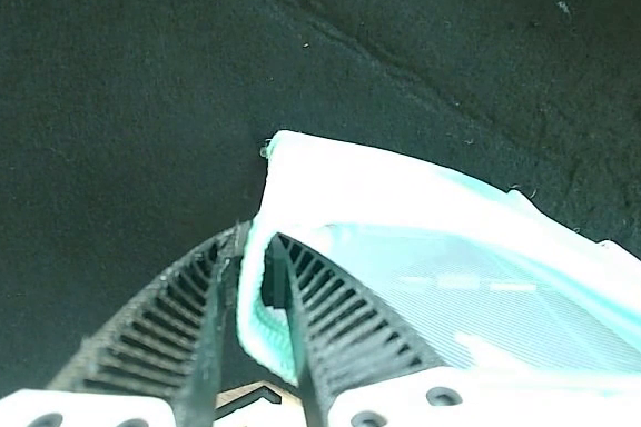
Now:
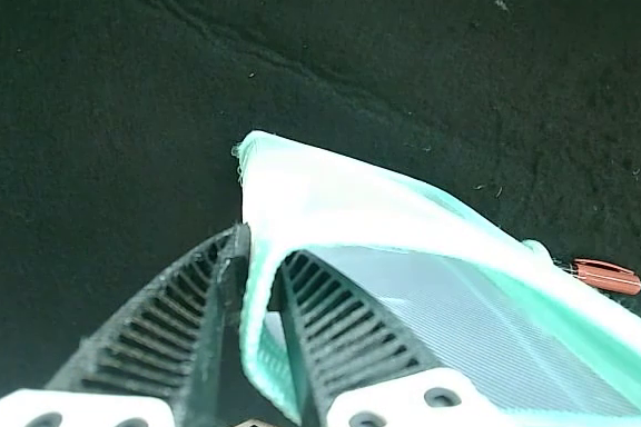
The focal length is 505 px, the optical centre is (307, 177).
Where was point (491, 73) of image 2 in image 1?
[543, 75]
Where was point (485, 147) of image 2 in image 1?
[526, 147]
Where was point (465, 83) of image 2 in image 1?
[516, 82]
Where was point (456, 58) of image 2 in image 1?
[511, 55]
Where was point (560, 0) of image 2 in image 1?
[622, 11]
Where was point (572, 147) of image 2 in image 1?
[612, 158]
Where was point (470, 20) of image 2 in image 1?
[530, 19]
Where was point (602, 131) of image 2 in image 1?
out of view
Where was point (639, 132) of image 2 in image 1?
out of view
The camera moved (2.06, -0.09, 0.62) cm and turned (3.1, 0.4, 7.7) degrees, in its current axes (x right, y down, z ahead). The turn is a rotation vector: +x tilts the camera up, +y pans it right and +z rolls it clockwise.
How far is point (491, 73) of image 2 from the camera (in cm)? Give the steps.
Same point in image 1: (543, 75)
Lens distortion: small
Without the rotation = (543, 75) rotated by (-3.1, -0.4, -7.7) degrees = (522, 73)
Disparity in x = 522 - 491 = 31 px
Pixels from centre = 522 - 307 = 215 px
Depth = (focal length * move right - pixels from centre * move ahead) / disparity = (505 * 2.06 - 215 * 0.62) / 31 = (1040.3 - 133.3) / 31 = 907 / 31 = 29.3 cm
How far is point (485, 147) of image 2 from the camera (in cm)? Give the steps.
Same point in image 1: (526, 147)
Lens distortion: small
Without the rotation = (526, 147) rotated by (-3.1, -0.4, -7.7) degrees = (517, 146)
Disparity in x = 517 - 485 = 32 px
Pixels from centre = 517 - 307 = 210 px
Depth = (focal length * move right - pixels from centre * move ahead) / disparity = (505 * 2.06 - 210 * 0.62) / 32 = (1040.3 - 130.2) / 32 = 910.1 / 32 = 28.4 cm
